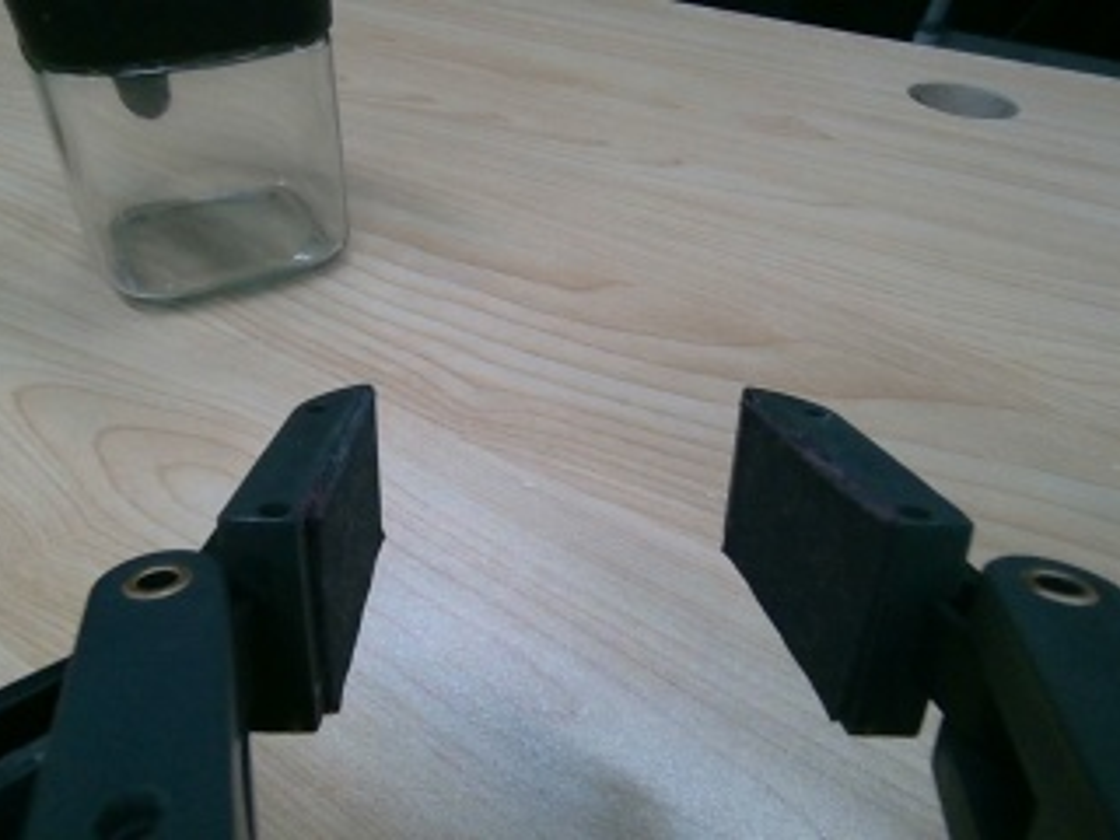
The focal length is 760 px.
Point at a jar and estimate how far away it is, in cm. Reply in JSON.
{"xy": [194, 148], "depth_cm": 19.0}
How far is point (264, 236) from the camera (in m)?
0.216
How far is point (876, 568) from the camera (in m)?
0.072
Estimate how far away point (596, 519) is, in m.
0.162
